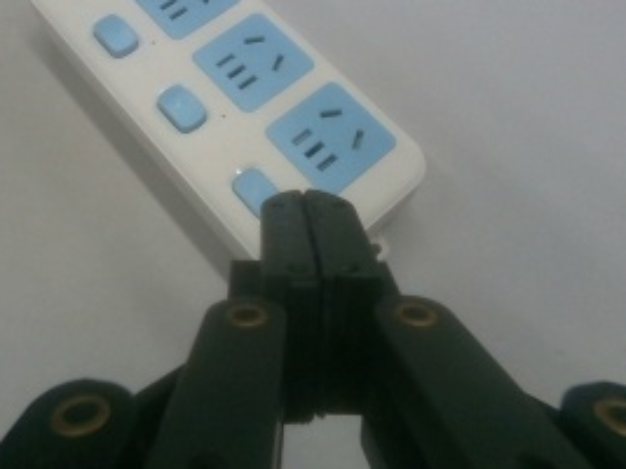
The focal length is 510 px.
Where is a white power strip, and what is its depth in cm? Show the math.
Position in the image: (252, 120)
Edge pixels: (153, 155), (284, 24)
Size in pixels = √((284 − 153)² + (155 − 24)²) = 185 px
Actual size ≈ 7.1 cm
Depth = focal length × actual size / size in pixels = 510 × 7.1 / 185 = 19.6 cm
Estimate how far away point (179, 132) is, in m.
0.178
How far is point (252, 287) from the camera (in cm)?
8.6
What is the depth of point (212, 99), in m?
0.182
